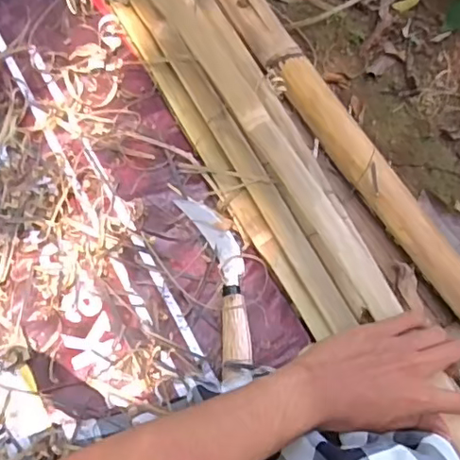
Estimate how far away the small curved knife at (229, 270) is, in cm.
52.7
